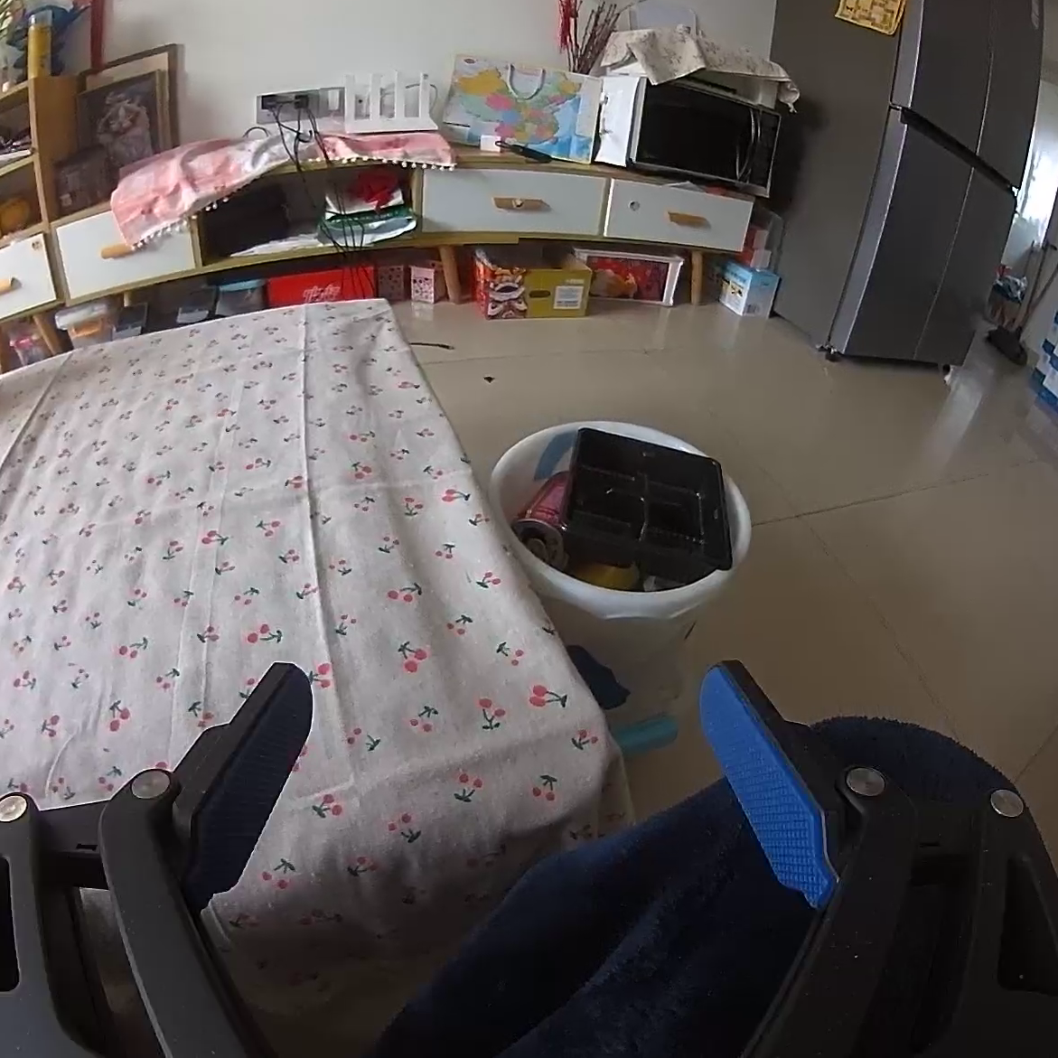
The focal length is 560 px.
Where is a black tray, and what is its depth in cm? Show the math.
Location: (647, 505)
Edge pixels: (566, 492), (729, 525)
Size in the image = √((729 − 566)² + (525 − 492)²) = 166 px
Real size ≈ 11.5 cm
Depth = focal length × real size / size in the image = 560 × 11.5 / 166 = 38.8 cm
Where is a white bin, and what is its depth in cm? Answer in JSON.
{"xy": [637, 635], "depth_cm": 34.7}
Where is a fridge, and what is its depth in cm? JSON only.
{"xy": [903, 150], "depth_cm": 92.8}
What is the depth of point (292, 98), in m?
1.047
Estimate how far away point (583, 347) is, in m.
1.260
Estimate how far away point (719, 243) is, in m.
1.410
